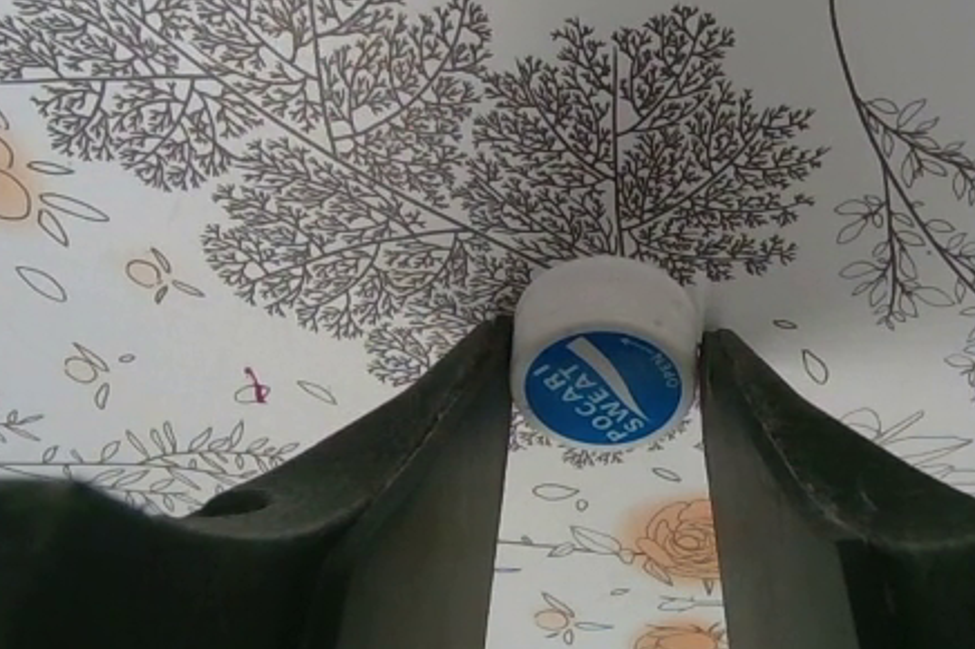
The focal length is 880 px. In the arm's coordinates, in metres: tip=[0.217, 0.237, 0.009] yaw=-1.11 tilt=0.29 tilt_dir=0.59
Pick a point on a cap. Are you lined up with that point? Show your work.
Cap: at (600, 363)
Going straight down, the gripper lands at: (604, 342)
Error right in the picture ≈ 0.000 m
Error up in the picture ≈ 0.007 m (measured parallel to the ground, though from here the point appears below the landing spot)
Picture right, in the arm's axes = (cos(yaw), sin(yaw)) = (cos(-1.11), sin(-1.11)) = (0.445, -0.896)
Picture up, in the arm's axes = (-sin(yaw), cos(yaw)) = (0.896, 0.445)
Move = error right · picture right + error up · picture up = 0.000 · (0.445, -0.896) + 0.007 · (0.896, 0.445) = (0.006, 0.003) m
Goal = tip + move = (0.217, 0.237) + (0.006, 0.003) = (0.223, 0.240) m
Length of the move = √(0.006² + 0.003²) = 0.007 m
Lined up (within 0.02 m)? 0.007 < 0.02, so yes
